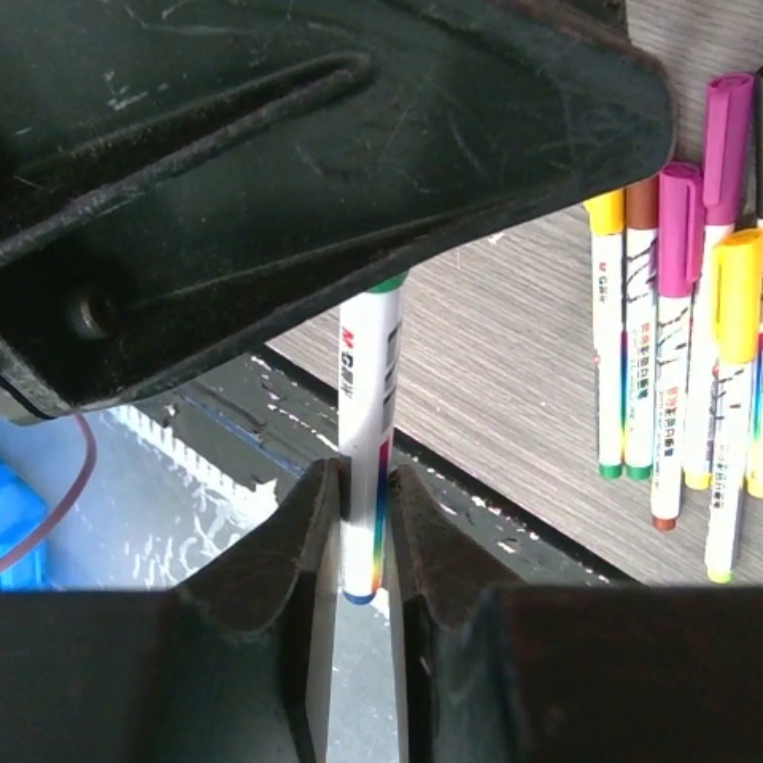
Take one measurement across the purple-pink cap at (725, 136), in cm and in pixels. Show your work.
Physical size: about 4.2 cm
Edges: (717, 224), (732, 74)
Size in pixels = sqrt((732 - 717)^2 + (224 - 74)^2) = 151 px
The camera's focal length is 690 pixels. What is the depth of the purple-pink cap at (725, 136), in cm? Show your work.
Distance from the camera = focal length * physical size / size in pixels = 690 * 4.2 / 151 = 19.2 cm
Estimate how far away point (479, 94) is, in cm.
7.3
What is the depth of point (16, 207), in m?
0.073
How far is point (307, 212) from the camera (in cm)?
8.2
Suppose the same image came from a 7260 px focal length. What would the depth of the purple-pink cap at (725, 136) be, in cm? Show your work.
Distance from the camera = focal length * physical size / size in pixels = 7260 * 4.2 / 151 = 201.9 cm
